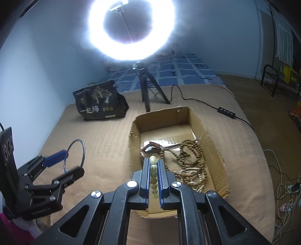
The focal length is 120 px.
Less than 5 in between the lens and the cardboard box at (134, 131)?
No.
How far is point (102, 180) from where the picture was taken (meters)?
The depth is 0.277 m.
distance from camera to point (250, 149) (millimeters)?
Point (250, 149) sits about 246 mm away.
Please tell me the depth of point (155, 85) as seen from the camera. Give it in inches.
The camera is 15.7 in from point (155, 85).
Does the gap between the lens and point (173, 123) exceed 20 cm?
Yes.
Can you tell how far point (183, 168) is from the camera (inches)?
Looks like 10.1 in.
